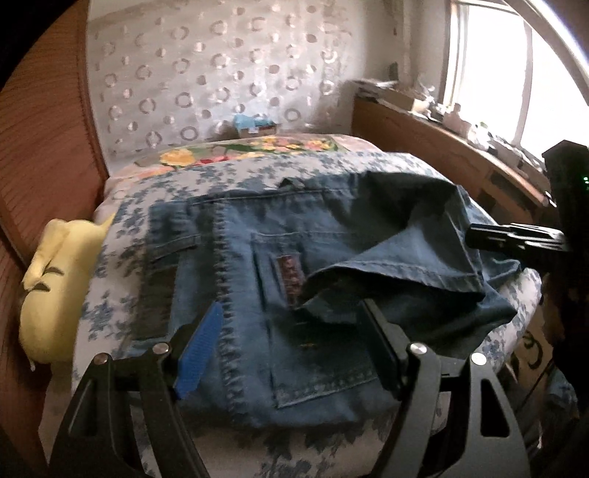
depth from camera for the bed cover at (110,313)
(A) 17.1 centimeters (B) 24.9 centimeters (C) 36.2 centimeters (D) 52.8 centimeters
A
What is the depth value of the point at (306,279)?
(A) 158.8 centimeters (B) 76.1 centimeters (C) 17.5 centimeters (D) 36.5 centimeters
C
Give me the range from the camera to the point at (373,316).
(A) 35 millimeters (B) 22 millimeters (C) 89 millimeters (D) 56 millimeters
C
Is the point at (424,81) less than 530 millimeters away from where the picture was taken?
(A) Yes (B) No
B
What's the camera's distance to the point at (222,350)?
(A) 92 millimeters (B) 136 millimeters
B
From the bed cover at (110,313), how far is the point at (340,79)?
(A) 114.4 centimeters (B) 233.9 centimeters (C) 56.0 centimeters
B
